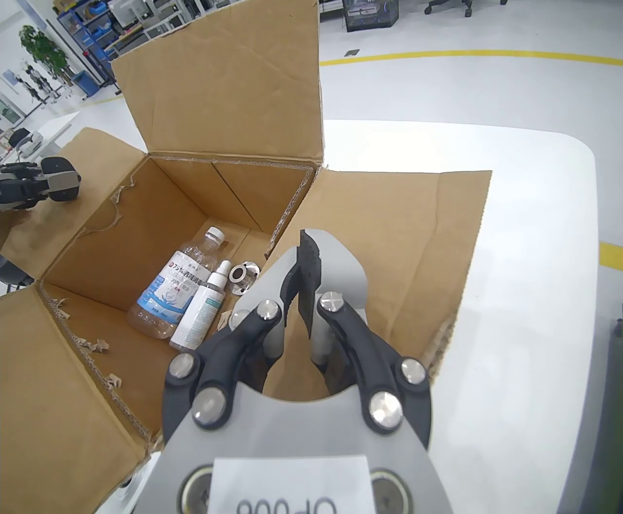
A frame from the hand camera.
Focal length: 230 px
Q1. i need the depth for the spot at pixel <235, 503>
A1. Maybe 0.042m.

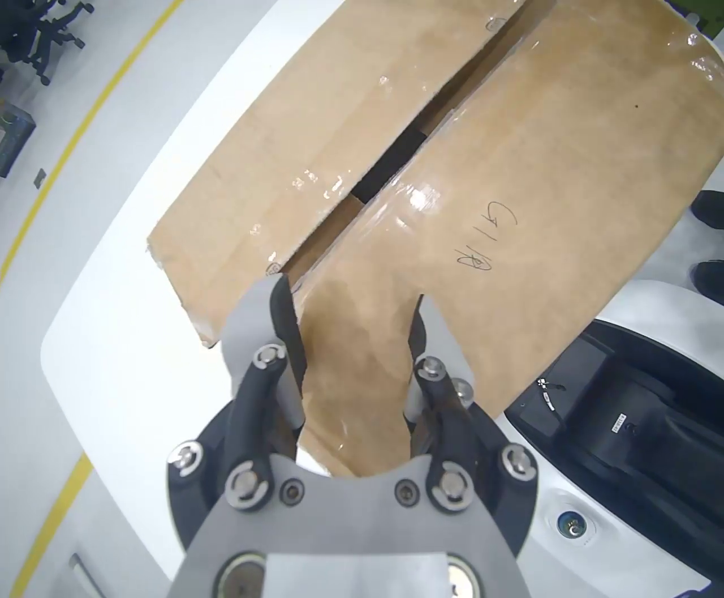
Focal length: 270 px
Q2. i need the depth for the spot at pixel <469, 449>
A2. Maybe 0.065m.

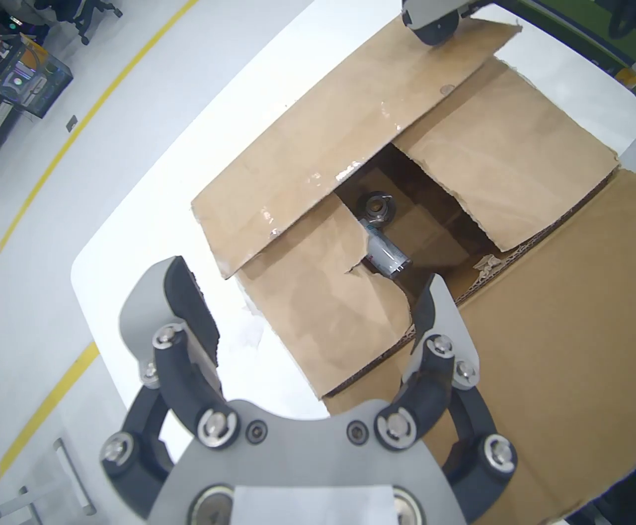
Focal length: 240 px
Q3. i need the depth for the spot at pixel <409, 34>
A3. Maybe 0.205m.

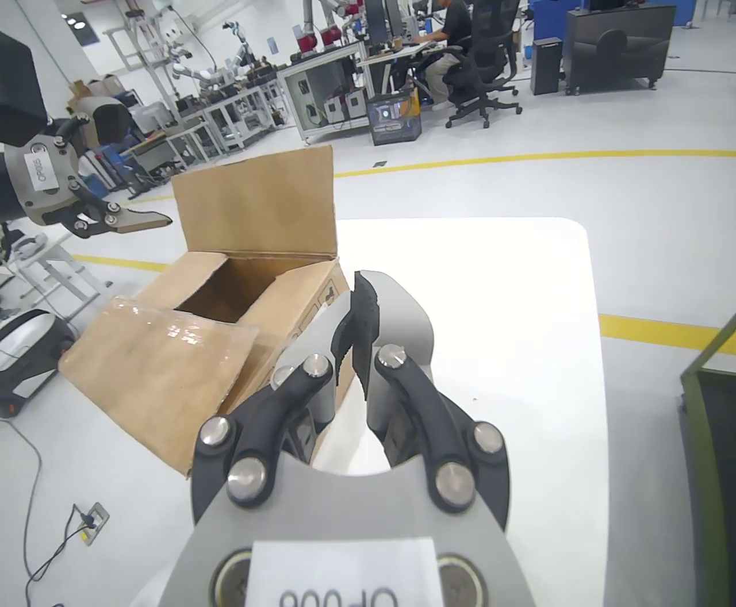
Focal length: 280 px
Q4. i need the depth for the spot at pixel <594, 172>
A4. Maybe 1.500m.

